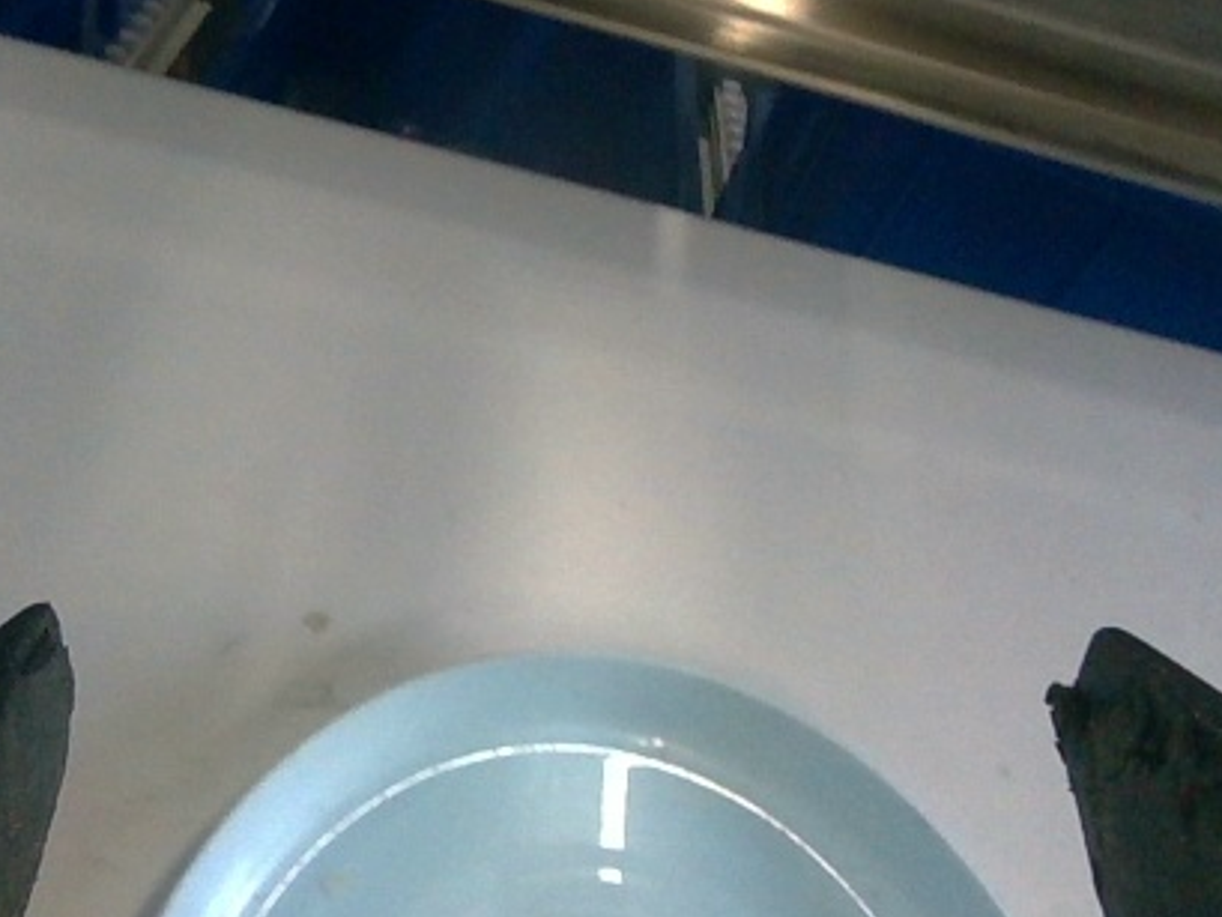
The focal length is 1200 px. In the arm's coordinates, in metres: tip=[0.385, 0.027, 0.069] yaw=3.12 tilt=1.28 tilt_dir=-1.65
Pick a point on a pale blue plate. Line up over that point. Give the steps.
Pale blue plate: at (380, 894)
Spot straight below the gripper: below the picture
Offset right in the picture ~ 0.006 m
Offset up in the picture ~ 0.033 m
Picture right, in the arm's axes = (cos(yaw), sin(yaw)) = (cos(3.12), sin(3.12)) = (-1.000, 0.022)
Picture up, in the arm's axes = (-sin(yaw), cos(yaw)) = (-0.022, -1.000)
Move = offset right * picture right + offset up * picture up = 0.006 * (-1.000, 0.022) + 0.033 * (-0.022, -1.000) = (-0.007, -0.033) m
New position = tip + move = (0.385, 0.027) + (-0.007, -0.033) = (0.378, -0.006) m
Length of the move = sqrt((-0.007)**2 + (-0.033)**2) = 0.034 m
Lined up before moving (within 0.02 m)? 0.034 >= 0.02, so no
